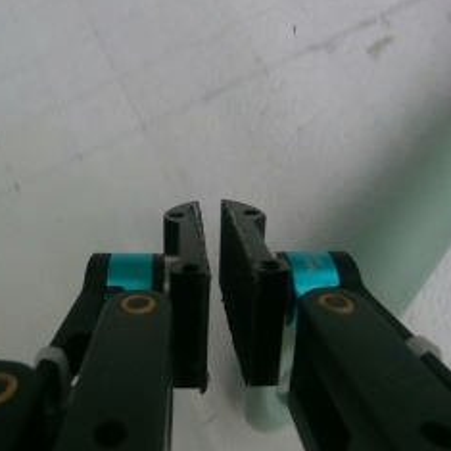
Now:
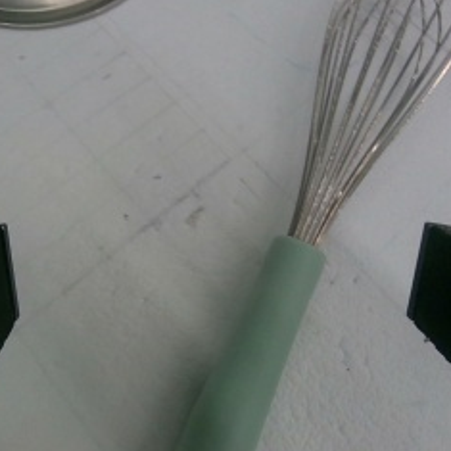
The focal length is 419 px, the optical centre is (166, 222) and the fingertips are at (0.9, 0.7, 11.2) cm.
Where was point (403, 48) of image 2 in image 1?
out of view
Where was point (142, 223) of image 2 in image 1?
[314, 41]
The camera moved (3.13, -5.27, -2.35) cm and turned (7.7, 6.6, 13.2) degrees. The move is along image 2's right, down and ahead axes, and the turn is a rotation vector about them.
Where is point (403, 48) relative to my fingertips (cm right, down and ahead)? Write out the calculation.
In image 1: out of view, so can't triangulate
Depth by eye ≈ 21.6 cm
Right of the camera ≈ 12.4 cm
Down from the camera ≈ -9.0 cm
Offset = (right, down, depth) − fingertips = (12.4, -9.0, 21.6) − (0.9, 0.7, 11.2) = (11.5, -9.7, 10.4) cm
Is that point where the fingertips would close? no
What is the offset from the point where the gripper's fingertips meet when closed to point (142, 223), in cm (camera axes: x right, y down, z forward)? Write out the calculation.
In image 1: (314, 41)
Lens distortion: small
With the camera's turn undone = (314, 41) rotated by (-7.7, -6.6, -13.2) degrees = (221, 87)
Disparity in y = 87 − 223 = -136 px
Pixels from centre = 87 − 222 = -135 px
Depth = (focal length × move down − pixels from centre × move ahead) ÷ disparity = (419 × (-5.27) − (-135) × (-2.35)) ÷ (-136) = (-2208.13 − 317.25) ÷ (-136) = -2525.38 ÷ (-136) = 18.6 cm
Right of the camera = (x − centre x) × depth ÷ focal length = (142 − 166) × 18.6 ÷ 419 = -1.1 cm
Down from the camera = (y − centre y) × depth ÷ focal length = (223 − 222) × 18.6 ÷ 419 = 0.0 cm
Offset = (right, down, depth) − fingertips = (-1.1, 0.0, 18.6) − (0.9, 0.7, 11.2) = (-2.0, -0.7, 7.4) cm
Is that point where the fingertips would close? no
